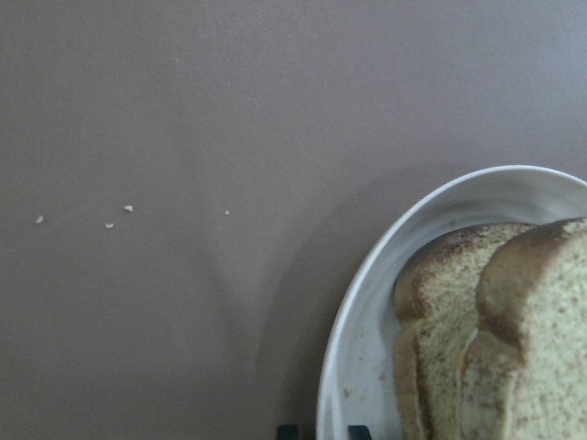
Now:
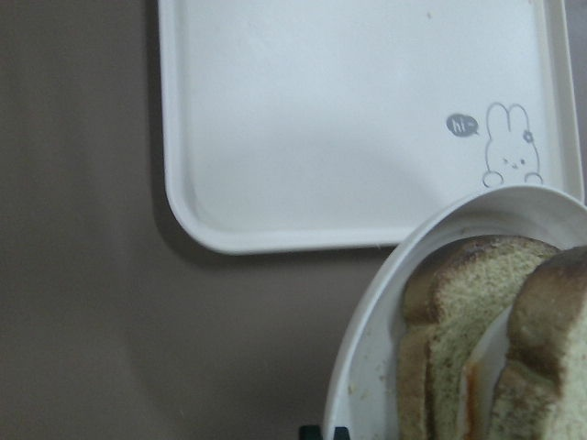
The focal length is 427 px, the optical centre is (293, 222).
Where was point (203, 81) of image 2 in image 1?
out of view
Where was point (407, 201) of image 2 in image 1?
out of view
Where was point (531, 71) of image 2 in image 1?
out of view
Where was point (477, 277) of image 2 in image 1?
moved
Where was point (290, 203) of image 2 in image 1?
out of view
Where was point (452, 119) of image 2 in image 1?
out of view
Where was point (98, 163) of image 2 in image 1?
out of view
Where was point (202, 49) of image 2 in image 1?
out of view
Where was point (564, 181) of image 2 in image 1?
out of view
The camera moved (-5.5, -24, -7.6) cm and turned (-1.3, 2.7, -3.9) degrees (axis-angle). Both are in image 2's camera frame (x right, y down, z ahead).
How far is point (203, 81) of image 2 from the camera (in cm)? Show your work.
Same point in image 1: out of view, so can't triangulate
Estimated depth ≈ 23.5 cm
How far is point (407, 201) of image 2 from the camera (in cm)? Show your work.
Same point in image 1: out of view, so can't triangulate
Estimated depth ≈ 27.9 cm
